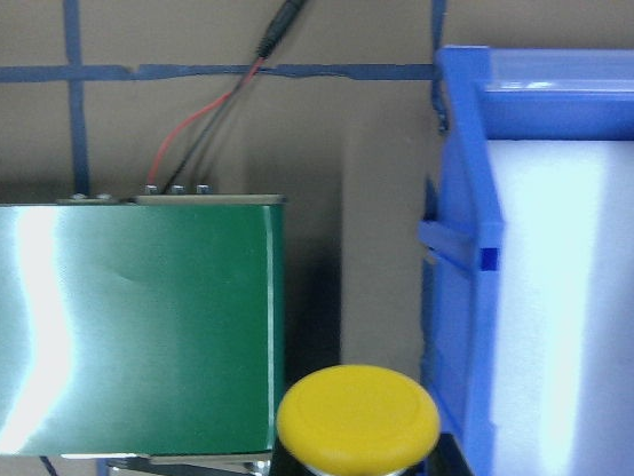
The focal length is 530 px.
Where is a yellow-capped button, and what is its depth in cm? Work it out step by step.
Location: (357, 422)
Edge pixels: (277, 423), (438, 423)
Apparent size = 438 − 277 = 161 px
True size ≈ 4.1 cm
Distance from the camera = focal length × true size / apparent size = 530 × 4.1 / 161 = 13.5 cm
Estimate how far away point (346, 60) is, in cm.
34.9
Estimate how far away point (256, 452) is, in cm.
32.1
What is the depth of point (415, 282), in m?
0.38
